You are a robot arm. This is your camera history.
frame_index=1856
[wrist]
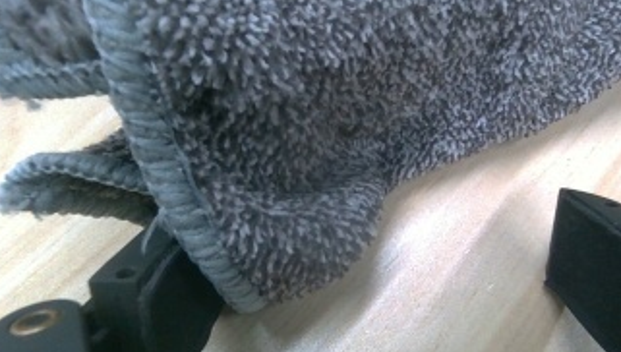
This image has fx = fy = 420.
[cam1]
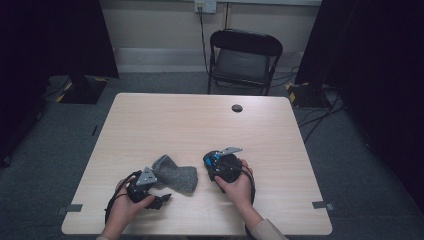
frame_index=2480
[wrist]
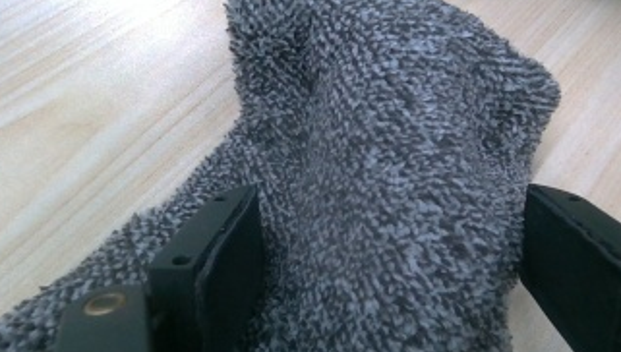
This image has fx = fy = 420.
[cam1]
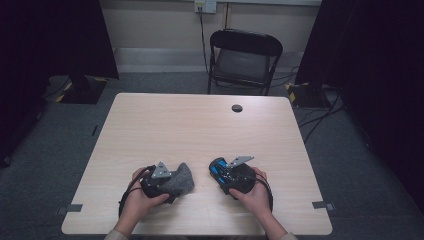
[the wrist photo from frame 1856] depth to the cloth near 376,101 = 8.3 cm
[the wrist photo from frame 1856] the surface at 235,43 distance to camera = 6.0 cm
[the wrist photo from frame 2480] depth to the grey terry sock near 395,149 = 8.1 cm
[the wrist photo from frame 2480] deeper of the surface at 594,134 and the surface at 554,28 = The surface at 554,28
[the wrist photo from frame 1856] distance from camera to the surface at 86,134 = 13.0 cm
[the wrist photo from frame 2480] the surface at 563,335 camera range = 7.5 cm
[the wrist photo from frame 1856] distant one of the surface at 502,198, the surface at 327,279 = The surface at 502,198
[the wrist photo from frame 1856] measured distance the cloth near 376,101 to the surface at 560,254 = 4.9 cm
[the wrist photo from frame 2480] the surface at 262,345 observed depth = 8.5 cm
